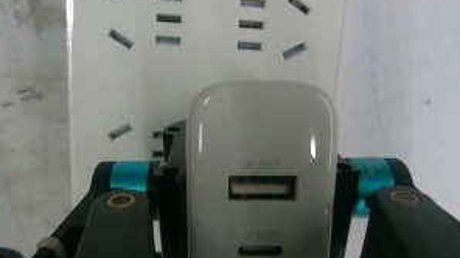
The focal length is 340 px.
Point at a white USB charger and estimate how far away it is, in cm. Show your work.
Pixel: (260, 212)
Endpoints: (187, 200), (333, 200)
Span in the image = 333 − 187 = 146 px
Actual span ≈ 3.6 cm
Depth = focal length × actual span ÷ span in the image = 340 × 3.6 ÷ 146 = 8.4 cm
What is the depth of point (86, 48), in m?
0.10
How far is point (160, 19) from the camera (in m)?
0.10
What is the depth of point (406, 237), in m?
0.07
